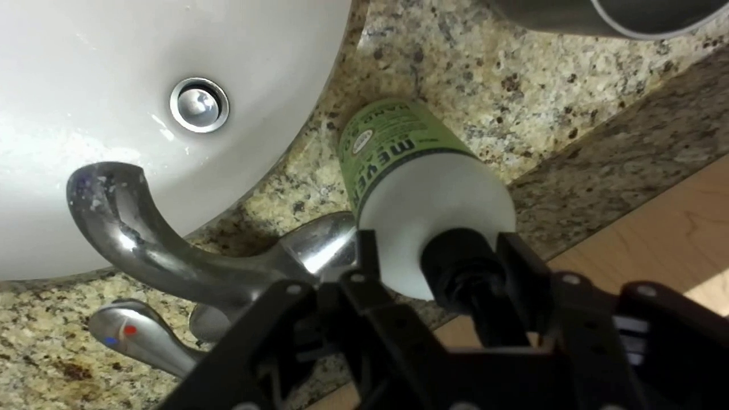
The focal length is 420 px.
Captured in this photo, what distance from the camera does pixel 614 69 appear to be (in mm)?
271

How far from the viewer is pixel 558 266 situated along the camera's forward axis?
0.230m

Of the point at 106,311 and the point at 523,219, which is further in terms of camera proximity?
the point at 523,219

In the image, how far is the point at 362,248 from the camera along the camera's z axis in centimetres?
14.7

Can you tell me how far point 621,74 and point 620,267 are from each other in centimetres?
13.9

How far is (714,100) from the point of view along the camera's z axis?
0.248m

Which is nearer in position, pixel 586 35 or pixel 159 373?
pixel 586 35

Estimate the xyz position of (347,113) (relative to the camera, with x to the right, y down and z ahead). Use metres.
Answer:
(-0.011, -0.058, 0.258)

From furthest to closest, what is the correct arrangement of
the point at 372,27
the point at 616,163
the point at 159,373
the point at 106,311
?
the point at 159,373 > the point at 616,163 > the point at 372,27 > the point at 106,311

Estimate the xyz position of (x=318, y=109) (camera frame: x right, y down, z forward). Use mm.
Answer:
(-29, -60, 256)

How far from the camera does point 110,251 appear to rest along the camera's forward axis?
20.1cm

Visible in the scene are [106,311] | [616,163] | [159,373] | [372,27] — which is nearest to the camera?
[106,311]

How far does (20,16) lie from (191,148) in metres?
0.102

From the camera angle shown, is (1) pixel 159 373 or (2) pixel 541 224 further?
(1) pixel 159 373

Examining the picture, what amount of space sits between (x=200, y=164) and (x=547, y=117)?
230mm

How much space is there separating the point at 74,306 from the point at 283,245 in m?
0.158

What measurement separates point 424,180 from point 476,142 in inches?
5.16

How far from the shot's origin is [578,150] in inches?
11.16

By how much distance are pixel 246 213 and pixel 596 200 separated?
0.220m

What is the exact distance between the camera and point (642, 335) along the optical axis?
0.115 meters

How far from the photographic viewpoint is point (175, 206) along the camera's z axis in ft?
0.907

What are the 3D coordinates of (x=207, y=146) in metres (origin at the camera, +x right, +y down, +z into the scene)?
(-0.099, -0.039, 0.263)

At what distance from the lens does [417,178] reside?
16.5cm
